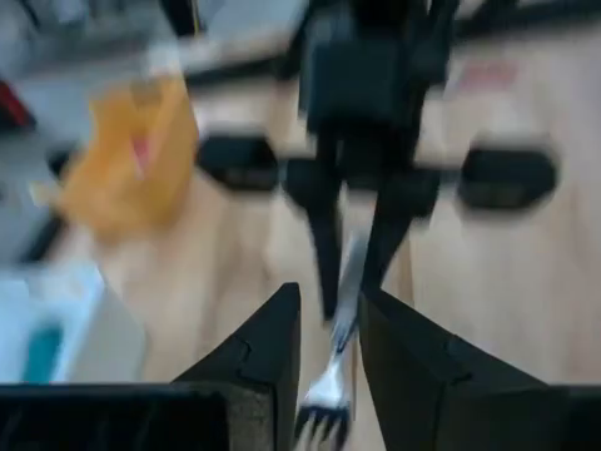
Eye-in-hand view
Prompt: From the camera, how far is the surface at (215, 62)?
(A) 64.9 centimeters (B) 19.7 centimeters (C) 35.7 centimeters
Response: A

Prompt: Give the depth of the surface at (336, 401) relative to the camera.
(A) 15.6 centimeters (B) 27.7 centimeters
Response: B

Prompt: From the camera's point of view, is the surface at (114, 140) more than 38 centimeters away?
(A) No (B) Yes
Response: B

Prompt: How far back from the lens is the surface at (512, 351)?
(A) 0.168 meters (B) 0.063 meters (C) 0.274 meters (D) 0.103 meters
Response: C

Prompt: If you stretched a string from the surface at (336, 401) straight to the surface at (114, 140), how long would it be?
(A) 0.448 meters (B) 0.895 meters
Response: A

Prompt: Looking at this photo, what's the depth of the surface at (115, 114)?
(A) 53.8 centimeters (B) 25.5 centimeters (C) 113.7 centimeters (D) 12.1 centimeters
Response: A

